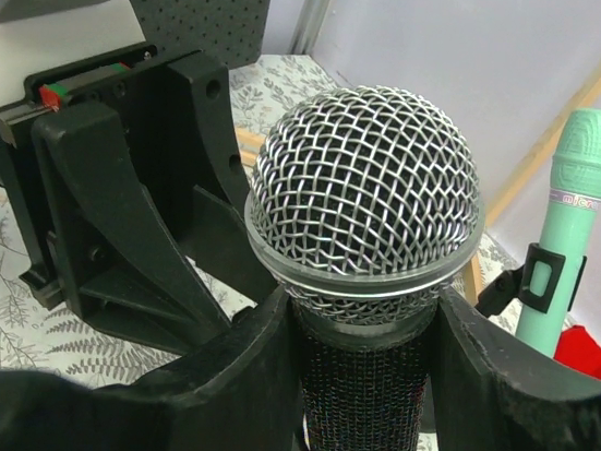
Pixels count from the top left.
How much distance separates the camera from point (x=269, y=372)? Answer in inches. 3.4in.
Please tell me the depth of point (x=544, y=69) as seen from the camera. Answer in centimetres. 59.8cm.
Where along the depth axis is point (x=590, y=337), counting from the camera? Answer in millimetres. 573mm.
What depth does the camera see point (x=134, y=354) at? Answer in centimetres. 40.9cm.
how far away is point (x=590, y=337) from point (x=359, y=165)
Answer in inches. 24.8in.
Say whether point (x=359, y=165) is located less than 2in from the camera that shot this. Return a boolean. False
